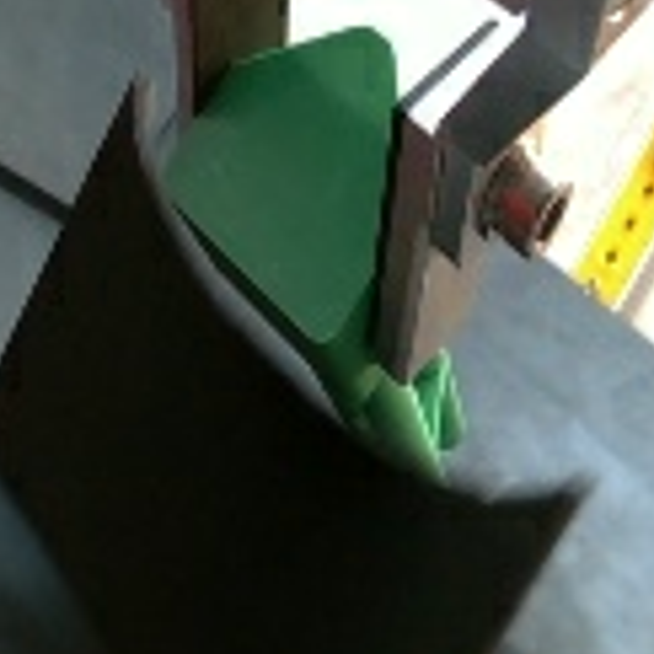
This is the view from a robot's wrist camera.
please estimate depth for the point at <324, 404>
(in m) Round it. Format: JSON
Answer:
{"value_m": 0.16}
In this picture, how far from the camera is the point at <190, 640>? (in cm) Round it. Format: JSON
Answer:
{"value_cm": 16}
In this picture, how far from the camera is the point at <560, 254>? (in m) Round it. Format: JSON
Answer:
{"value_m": 0.60}
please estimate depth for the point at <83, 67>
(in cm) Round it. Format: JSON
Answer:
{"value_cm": 48}
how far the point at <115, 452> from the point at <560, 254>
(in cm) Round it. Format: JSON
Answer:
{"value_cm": 48}
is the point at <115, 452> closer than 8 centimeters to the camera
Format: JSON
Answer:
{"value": false}
